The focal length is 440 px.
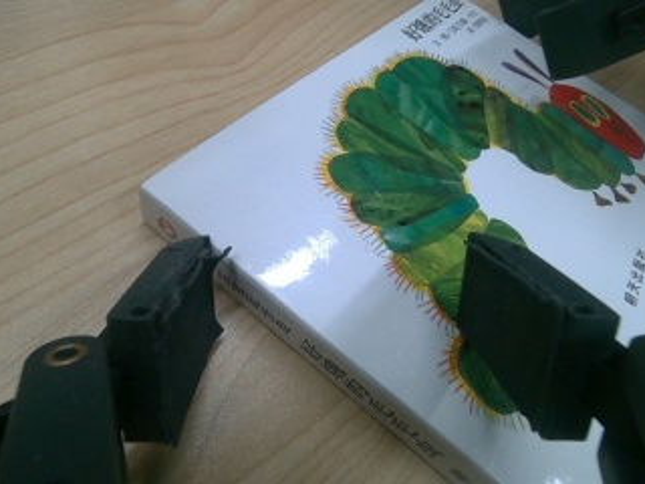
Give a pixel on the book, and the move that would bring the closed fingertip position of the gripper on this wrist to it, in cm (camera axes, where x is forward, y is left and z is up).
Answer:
(428,202), offset (-0.3, -2.3, 1.6)

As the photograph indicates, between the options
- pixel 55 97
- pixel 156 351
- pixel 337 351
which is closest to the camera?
pixel 156 351

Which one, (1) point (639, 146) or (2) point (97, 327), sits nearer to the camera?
(2) point (97, 327)

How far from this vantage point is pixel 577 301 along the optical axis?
0.222ft

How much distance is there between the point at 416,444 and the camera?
0.09 meters

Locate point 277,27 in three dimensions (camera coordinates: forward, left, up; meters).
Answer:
(0.178, 0.019, 0.089)

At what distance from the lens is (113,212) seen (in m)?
0.11

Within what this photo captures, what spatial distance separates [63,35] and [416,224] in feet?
0.44

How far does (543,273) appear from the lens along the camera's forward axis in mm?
76

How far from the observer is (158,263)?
7.8cm

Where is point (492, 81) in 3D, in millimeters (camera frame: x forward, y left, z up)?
(167, -63, 60)

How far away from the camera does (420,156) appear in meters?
0.12

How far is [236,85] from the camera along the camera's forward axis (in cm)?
15.2

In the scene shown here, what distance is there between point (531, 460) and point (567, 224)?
6.9 centimetres

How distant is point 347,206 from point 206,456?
62mm

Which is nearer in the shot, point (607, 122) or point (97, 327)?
point (97, 327)

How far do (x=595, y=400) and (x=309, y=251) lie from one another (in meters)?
0.05

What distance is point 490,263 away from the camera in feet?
0.27
